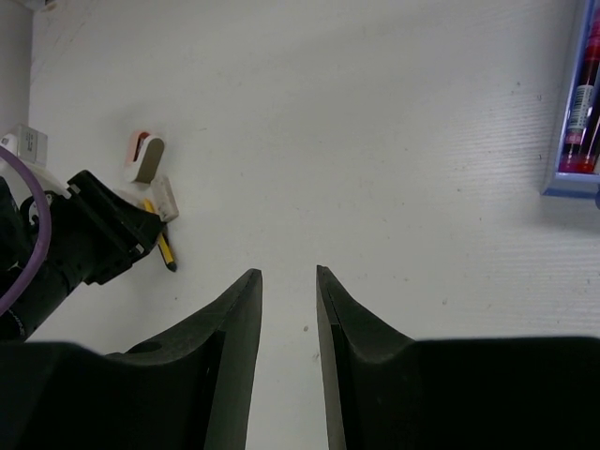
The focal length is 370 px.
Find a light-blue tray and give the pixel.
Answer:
[565, 187]

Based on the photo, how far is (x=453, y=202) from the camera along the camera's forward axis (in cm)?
29.6

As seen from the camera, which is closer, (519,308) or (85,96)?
(519,308)

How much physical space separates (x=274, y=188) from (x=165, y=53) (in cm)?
24.9

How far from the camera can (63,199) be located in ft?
1.07

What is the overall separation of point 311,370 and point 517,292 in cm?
18.9

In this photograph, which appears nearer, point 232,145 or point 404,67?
point 404,67

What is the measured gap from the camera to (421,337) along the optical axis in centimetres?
30.2

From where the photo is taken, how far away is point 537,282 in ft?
0.87

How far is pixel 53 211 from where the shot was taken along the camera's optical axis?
1.067 feet

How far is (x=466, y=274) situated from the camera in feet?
0.95

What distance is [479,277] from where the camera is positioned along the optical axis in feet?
0.93

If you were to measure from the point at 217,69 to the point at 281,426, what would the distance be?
0.39 metres

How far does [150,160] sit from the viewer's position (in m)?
0.45

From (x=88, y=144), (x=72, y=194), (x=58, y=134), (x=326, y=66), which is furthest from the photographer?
(x=58, y=134)

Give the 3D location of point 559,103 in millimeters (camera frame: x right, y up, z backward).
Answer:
(186, 89, -264)

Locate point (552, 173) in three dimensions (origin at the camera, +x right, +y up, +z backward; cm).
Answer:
(16.0, 3.4, -23.5)

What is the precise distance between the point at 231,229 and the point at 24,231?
184 millimetres
